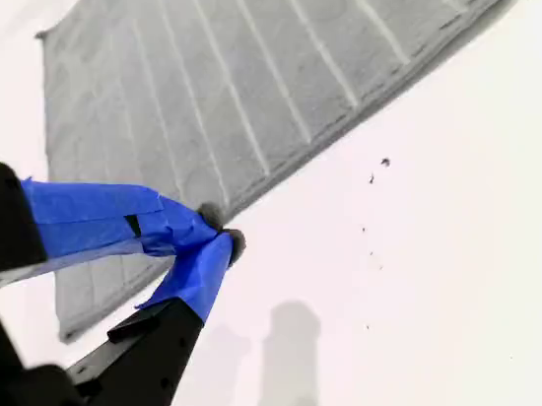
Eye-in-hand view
Question: Is the spot at pixel (x=228, y=33) farther from the camera than the spot at pixel (x=275, y=114)? (Y/N)
Answer: Y

Question: Farther one, the spot at pixel (x=449, y=179) or the towel at (x=219, y=85)? Tell me briefly.
Answer: That would be the towel at (x=219, y=85).

Question: How far away from the viewer does the spot at pixel (x=300, y=189) sit? (in mm) Tell me briefly.
Answer: It's 193 millimetres away.

Question: Can you estimate how far the spot at pixel (x=136, y=33) is from the towel at (x=219, y=85)? (in mm) Tell me briefly.
Answer: Close to 118 millimetres.

Question: Please tell me the depth of the spot at pixel (x=335, y=37) as seen from the camera. (in mm) Tell me briefly.
Answer: Estimated at 202 millimetres.

Question: How far off is the spot at pixel (x=136, y=33) from whoever took this picture? (in mm) Tell me briefly.
Answer: The depth is 319 millimetres.

